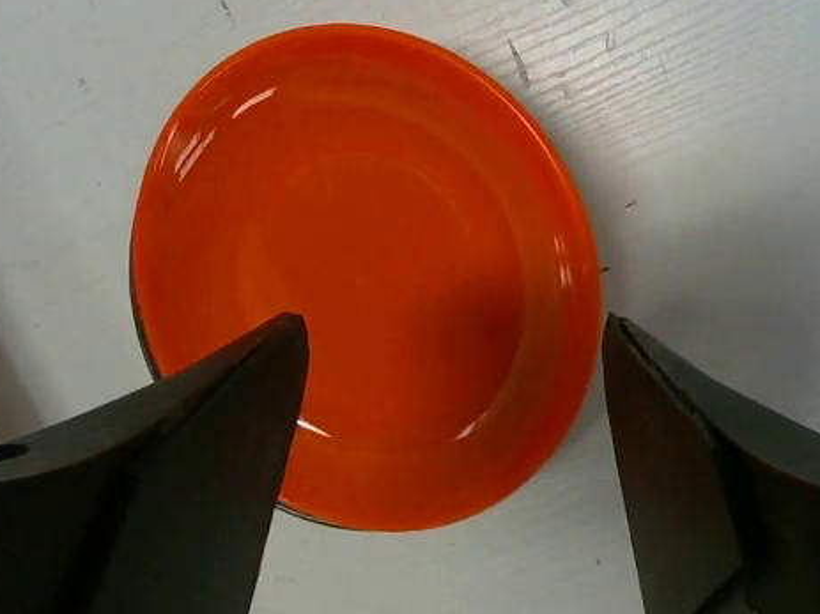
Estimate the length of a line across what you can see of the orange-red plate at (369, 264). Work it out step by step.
Physical size ~ 15.1 cm
Edges: (194, 87), (547, 459)
Size in the image = sqrt((547 - 194)**2 + (459 - 87)**2) = 513 px
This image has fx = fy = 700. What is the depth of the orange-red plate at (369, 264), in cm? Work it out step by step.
Depth = focal length * physical size / size in the image = 700 * 15.1 / 513 = 20.6 cm
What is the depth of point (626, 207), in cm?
21.1
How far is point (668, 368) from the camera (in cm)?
11.2
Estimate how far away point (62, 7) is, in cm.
24.6
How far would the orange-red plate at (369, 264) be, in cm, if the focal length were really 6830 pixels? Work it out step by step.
Depth = focal length * physical size / size in the image = 6830 * 15.1 / 513 = 201.0 cm
